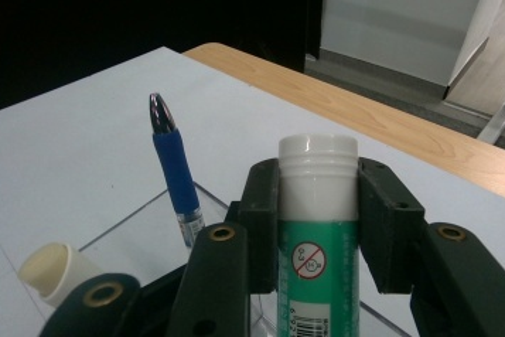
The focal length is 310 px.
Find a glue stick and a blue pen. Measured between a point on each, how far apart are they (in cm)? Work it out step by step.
Glue stick: pixel (317, 285), depth: about 8.0 cm
Blue pen: pixel (166, 133), depth: about 12.8 cm
Difference in the image plane: about 7.4 cm
Depth difference = 12.8 - 8.0 = 4.8 cm
Straight-line distance = sqrt(difference in the image plane^2 + depth difference^2) = sqrt(7.4^2 + 4.8^2) = 8.8 cm
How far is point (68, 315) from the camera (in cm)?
5.1
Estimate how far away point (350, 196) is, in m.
0.090
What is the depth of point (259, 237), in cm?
7.2
